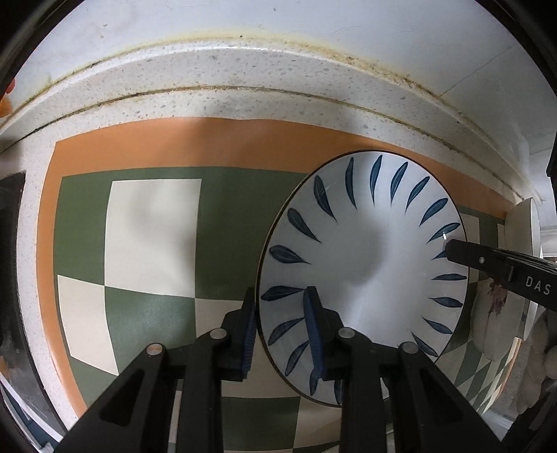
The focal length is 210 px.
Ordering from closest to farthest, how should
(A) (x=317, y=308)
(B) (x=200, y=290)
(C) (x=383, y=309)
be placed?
(A) (x=317, y=308)
(B) (x=200, y=290)
(C) (x=383, y=309)

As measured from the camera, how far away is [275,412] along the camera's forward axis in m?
0.119

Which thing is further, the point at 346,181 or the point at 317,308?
the point at 346,181

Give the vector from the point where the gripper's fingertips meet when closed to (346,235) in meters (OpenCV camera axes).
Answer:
(0.043, -0.036, 0.004)

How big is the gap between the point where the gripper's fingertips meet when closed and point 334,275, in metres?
0.036

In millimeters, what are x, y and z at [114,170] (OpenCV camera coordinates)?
(-118, -46, 111)

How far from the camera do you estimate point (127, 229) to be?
0.112 meters

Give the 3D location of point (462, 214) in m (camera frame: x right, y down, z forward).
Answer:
(0.184, -0.022, 0.157)

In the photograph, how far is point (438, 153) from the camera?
0.156 metres

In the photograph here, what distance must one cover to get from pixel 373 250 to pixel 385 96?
0.422ft

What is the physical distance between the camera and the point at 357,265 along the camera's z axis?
0.138 meters

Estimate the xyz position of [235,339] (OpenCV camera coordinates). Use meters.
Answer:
(-0.018, 0.042, 0.078)

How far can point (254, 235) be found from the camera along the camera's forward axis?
0.125 m

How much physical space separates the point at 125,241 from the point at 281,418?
17.0 cm

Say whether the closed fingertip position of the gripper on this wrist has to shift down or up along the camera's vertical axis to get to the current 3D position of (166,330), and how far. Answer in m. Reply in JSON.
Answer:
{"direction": "down", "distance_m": 0.025}

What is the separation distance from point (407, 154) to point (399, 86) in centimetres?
5.9

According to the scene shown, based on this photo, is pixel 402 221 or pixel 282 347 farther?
pixel 402 221

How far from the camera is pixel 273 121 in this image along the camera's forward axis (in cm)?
13.1

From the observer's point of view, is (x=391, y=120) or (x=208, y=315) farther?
(x=391, y=120)

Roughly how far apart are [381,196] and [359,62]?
10.2 centimetres

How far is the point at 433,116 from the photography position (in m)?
0.140

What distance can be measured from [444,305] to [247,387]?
172mm

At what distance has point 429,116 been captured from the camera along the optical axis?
0.465 ft

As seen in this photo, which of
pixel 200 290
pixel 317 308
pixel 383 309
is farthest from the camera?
pixel 383 309

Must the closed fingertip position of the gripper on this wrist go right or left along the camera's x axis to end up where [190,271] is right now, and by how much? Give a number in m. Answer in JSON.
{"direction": "left", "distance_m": 0.053}

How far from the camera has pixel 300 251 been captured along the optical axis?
0.123m

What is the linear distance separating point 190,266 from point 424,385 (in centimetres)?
13.0
